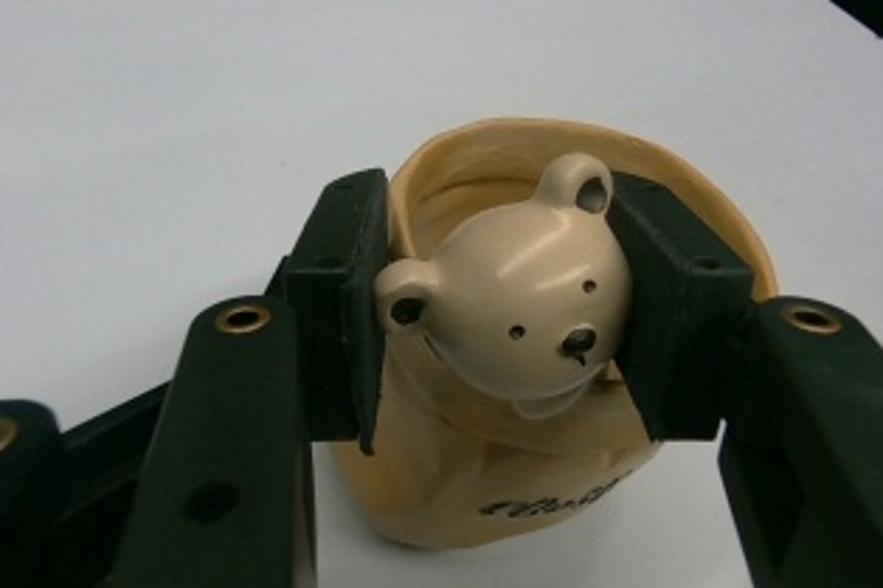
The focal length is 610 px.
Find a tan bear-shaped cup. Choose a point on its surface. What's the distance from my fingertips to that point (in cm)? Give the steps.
Where the fingertips would meet: pixel (476, 224), depth ≈ 10.8 cm
Tan bear-shaped cup: pixel (510, 429), depth ≈ 9.5 cm
Ahead = object depth − fingertip depth = 9.5 − 10.8 = -1.3 cm
Right of the fingertips ≈ 0.5 cm
Down from the fingertips ≈ 3.2 cm
Total distance = √(ahead² + right² + down²) = √((-1.3)² + 0.5² + 3.2²) = 3.5 cm
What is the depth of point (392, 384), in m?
0.104
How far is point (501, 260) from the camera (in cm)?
7.5
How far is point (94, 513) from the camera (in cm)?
6.5
